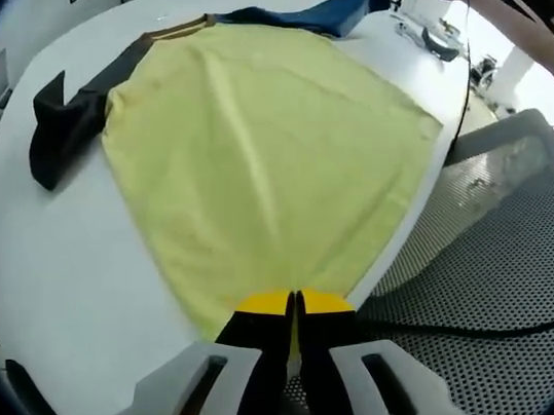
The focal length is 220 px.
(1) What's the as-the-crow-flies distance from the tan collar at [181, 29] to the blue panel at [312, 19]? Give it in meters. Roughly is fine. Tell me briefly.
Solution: Estimated: 0.24 m.
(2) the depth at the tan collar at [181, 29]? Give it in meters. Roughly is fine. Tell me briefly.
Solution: Maybe 0.24 m.
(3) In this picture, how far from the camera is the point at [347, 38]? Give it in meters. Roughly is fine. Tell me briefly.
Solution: I'd say 0.32 m.
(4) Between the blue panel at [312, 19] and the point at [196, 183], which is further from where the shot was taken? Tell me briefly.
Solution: The farther one is the blue panel at [312, 19].
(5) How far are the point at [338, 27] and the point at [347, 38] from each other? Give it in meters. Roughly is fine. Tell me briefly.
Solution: I'd say 0.04 m.
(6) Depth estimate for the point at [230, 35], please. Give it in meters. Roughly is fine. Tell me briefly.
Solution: It's about 0.24 m away.
